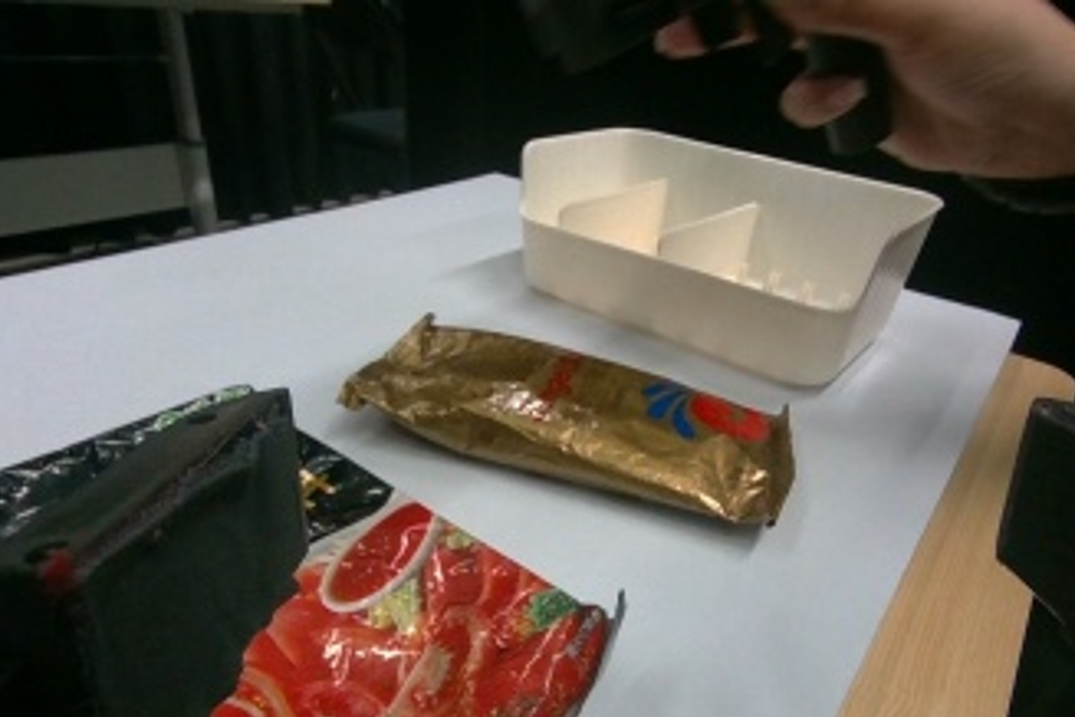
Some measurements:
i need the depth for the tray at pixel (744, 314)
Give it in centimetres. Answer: ~38.5 cm
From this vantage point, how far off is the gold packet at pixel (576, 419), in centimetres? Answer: ~30.5 cm
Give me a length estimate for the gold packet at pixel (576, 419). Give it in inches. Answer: ~7.6 in
